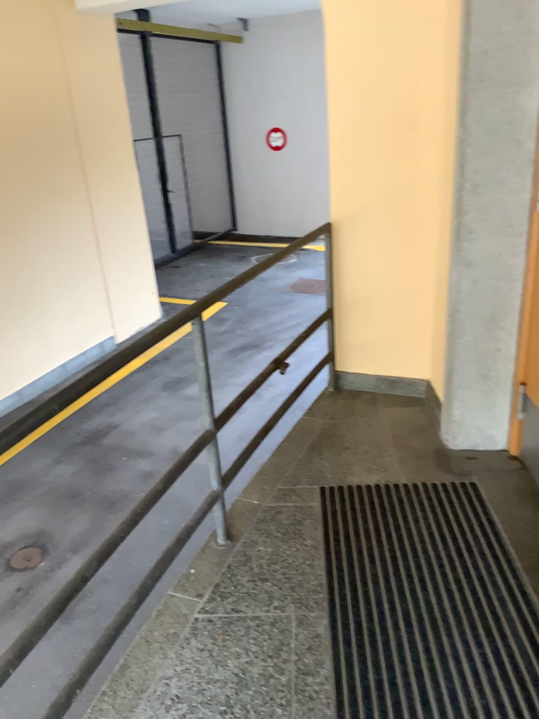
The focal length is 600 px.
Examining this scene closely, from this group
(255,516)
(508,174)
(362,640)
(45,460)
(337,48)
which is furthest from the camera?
(45,460)

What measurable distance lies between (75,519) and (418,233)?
2736 millimetres

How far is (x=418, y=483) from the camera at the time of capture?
97.8 inches

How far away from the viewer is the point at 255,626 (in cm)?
185

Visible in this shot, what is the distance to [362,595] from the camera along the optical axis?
6.36 feet

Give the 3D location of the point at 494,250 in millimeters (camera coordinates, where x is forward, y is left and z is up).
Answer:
(2303, -872, 393)

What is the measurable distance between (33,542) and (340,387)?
6.95 feet

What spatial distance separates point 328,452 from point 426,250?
110cm

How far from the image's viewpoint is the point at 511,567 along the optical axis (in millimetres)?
2002

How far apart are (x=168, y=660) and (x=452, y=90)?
2.48 metres

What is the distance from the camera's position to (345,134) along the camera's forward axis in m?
2.86

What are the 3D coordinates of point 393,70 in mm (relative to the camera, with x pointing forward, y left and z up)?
(2689, -563, 1269)

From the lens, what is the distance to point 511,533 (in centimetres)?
215

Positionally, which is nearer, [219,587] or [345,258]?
[219,587]

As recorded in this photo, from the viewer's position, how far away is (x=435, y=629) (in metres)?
1.79

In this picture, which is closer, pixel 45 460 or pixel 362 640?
pixel 362 640

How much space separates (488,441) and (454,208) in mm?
1029

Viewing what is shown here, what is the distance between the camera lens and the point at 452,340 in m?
2.57

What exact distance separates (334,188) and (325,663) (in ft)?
7.01

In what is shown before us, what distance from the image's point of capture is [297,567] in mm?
2078

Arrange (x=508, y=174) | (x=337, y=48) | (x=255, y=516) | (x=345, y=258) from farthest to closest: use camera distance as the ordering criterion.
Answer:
(x=345, y=258) → (x=337, y=48) → (x=255, y=516) → (x=508, y=174)

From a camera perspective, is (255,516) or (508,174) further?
(255,516)

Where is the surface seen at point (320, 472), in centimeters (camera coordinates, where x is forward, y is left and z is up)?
(262, -23, -53)
